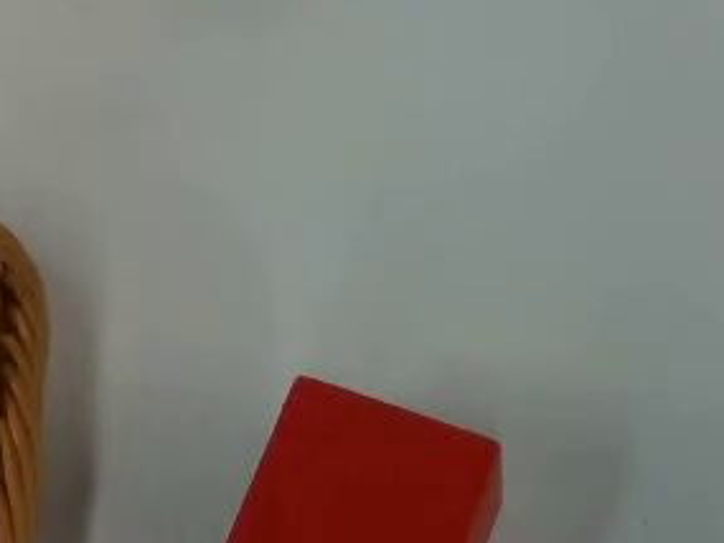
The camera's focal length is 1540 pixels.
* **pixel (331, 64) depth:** 44cm.
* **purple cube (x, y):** Purple cube not visible.
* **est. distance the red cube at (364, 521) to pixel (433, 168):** 12cm.
